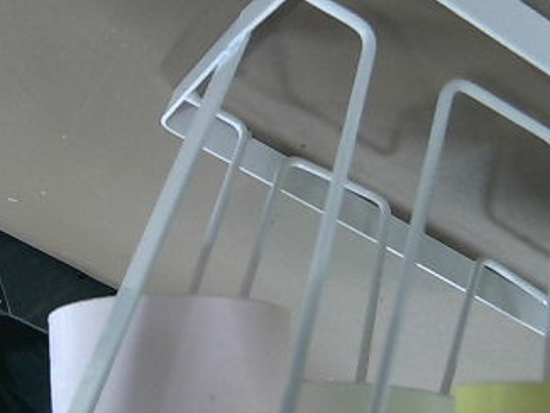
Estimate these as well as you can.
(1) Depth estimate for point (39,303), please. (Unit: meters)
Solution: 0.557 meters
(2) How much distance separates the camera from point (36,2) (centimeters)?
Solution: 26.5 centimeters
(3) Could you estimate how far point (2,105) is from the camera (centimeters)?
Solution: 35.2 centimeters
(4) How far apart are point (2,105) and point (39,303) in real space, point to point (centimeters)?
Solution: 23.9 centimeters
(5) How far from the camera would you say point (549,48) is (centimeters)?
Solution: 19.3 centimeters
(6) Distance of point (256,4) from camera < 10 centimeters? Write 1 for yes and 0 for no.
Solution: 0
